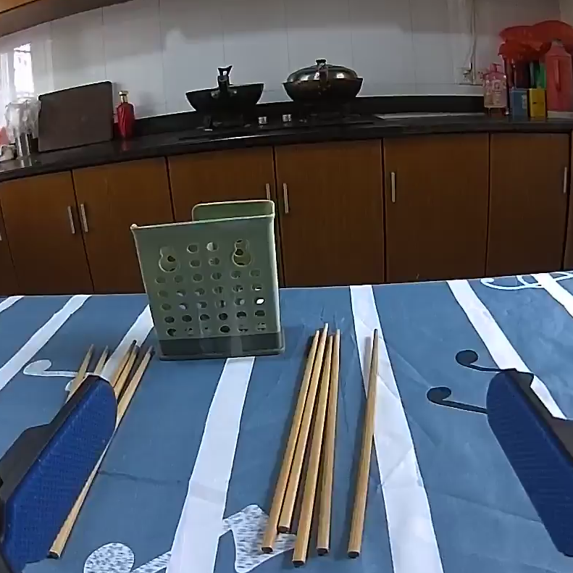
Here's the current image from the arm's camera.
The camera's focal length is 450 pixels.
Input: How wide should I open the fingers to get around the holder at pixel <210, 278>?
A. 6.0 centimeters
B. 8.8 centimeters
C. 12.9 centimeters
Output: C.
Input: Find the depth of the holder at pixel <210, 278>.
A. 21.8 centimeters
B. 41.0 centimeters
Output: B.
